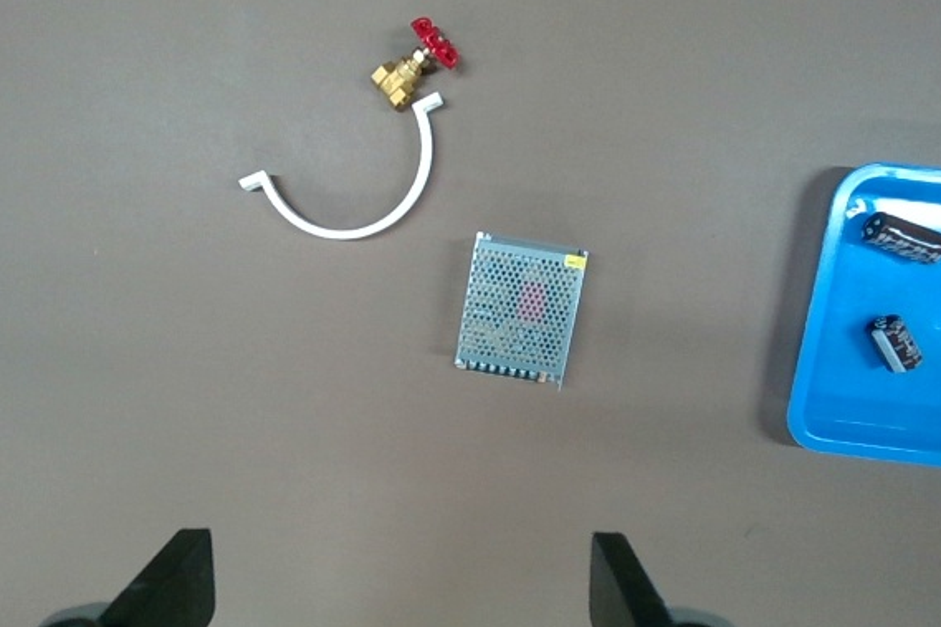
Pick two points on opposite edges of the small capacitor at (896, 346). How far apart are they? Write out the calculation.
Real span ~ 5.5 cm
Opposite edges: (881, 317), (909, 370)
Span in pixels = sqrt((909 - 881)**2 + (370 - 317)**2) = 60 px
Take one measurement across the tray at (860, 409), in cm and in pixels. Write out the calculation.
Real span ~ 26.7 cm
Opposite edges: (876, 164), (876, 459)
Span in pixels = 459 - 164 = 295 px
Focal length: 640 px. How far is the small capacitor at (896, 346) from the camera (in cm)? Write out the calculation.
Distance from the camera = focal length * real span / span in pixels = 640 * 5.5 / 60 = 58.7 cm
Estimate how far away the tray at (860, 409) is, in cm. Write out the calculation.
Distance from the camera = focal length * real span / span in pixels = 640 * 26.7 / 295 = 57.9 cm
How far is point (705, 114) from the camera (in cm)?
57.6
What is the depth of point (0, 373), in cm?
64.8
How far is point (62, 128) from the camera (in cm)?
60.4
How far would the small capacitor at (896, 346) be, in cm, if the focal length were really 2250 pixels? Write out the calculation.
Distance from the camera = focal length * real span / span in pixels = 2250 * 5.5 / 60 = 206.2 cm
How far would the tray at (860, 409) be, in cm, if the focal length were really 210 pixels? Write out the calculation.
Distance from the camera = focal length * real span / span in pixels = 210 * 26.7 / 295 = 19.0 cm
